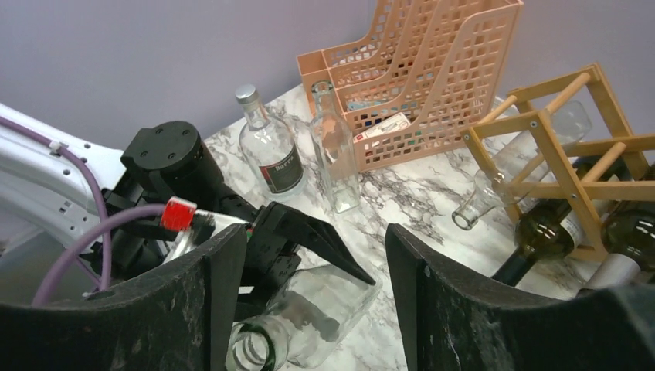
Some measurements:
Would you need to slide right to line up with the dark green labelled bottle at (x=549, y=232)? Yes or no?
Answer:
yes
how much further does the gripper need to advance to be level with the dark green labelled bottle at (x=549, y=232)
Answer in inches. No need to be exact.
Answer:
6 in
